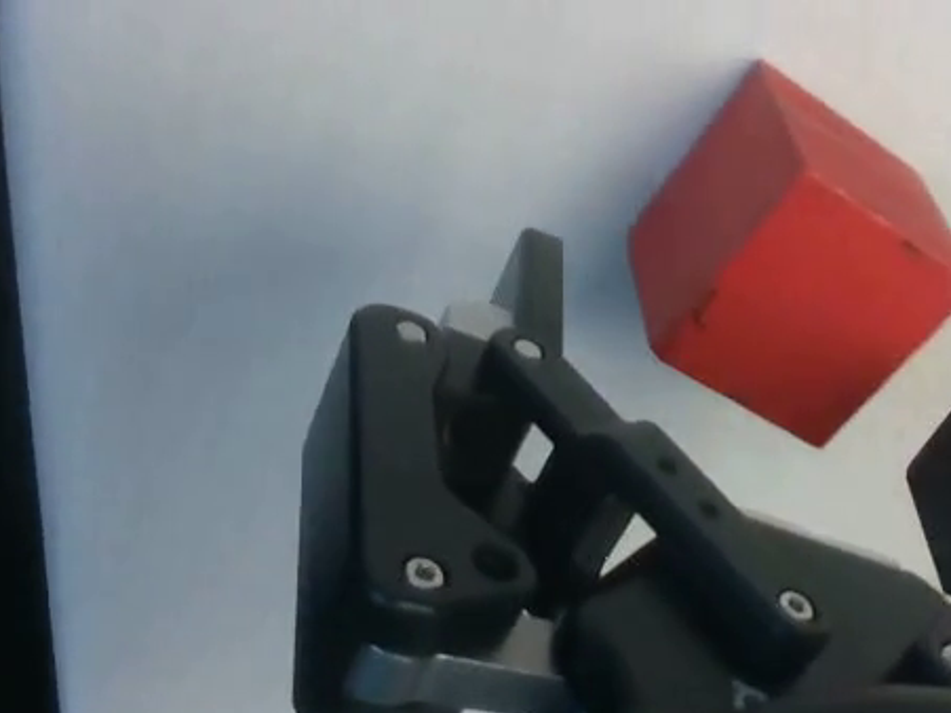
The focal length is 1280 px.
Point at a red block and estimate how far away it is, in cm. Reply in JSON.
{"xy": [796, 262], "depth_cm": 25.4}
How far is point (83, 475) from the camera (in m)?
0.34
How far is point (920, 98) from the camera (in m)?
0.29
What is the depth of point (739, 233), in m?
0.26
